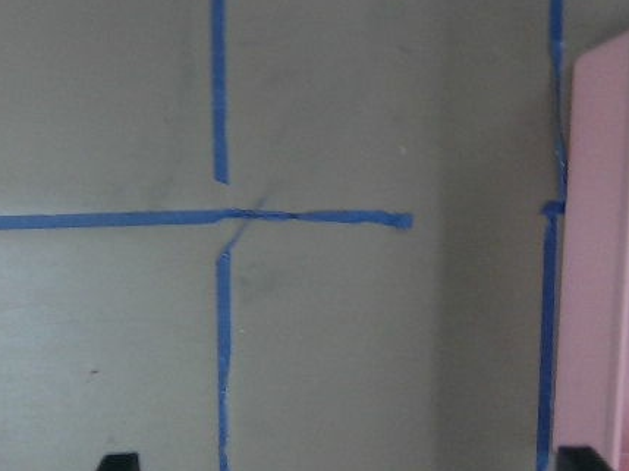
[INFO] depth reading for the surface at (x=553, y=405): 51.1 cm
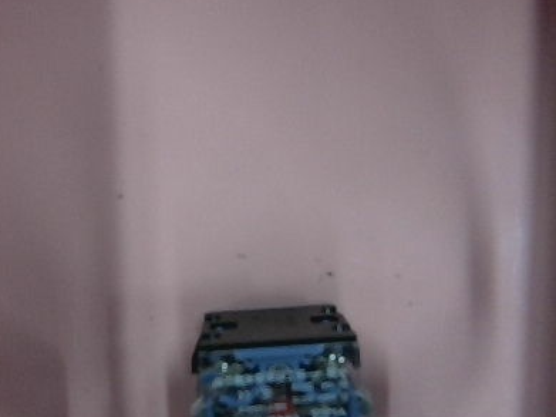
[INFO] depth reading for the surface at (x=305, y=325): 14.6 cm
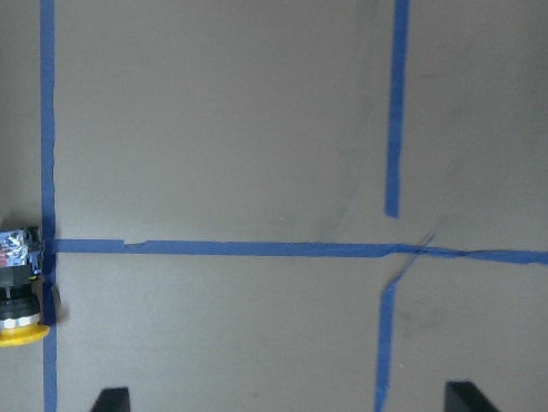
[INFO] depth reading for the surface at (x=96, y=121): 35.7 cm
